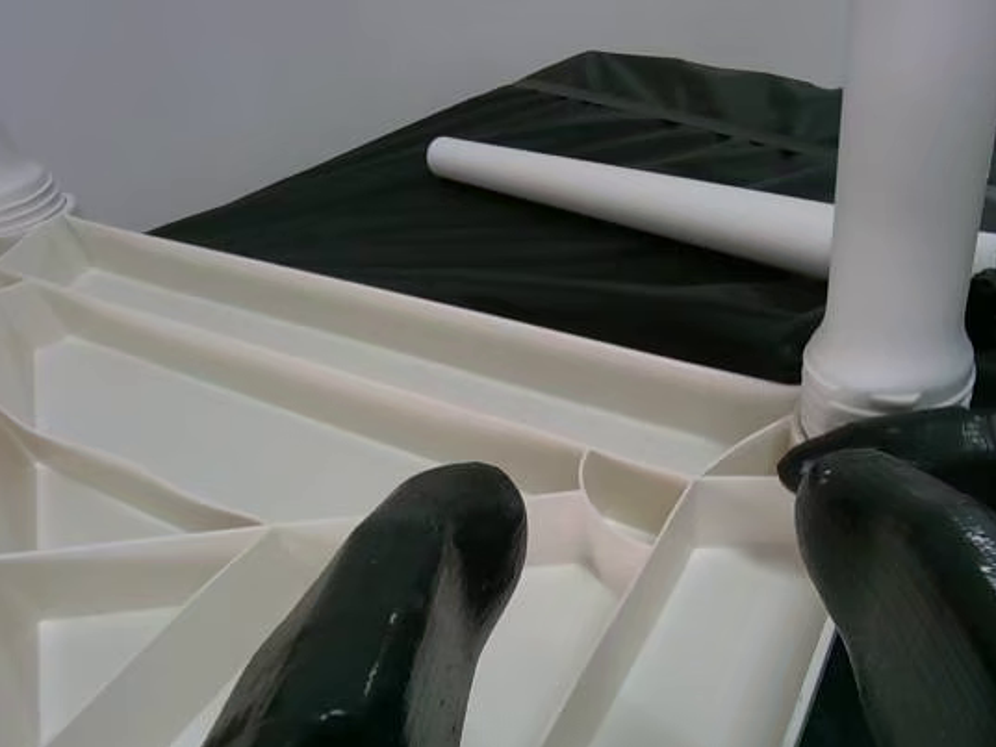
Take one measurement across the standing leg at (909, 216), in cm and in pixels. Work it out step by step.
Actual span ~ 3.7 cm
Opposite edges: (834, 208), (978, 225)
Apparent span = sqrt((978 - 834)**2 + (225 - 208)**2) = 145 px
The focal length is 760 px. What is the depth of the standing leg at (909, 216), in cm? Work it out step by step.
Distance = focal length * actual span / apparent span = 760 * 3.7 / 145 = 19.4 cm
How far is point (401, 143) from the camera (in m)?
0.563
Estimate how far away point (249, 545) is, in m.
0.222
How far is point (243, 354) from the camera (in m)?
0.310
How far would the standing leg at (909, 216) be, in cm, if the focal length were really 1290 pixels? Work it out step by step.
Distance = focal length * actual span / apparent span = 1290 * 3.7 / 145 = 32.9 cm
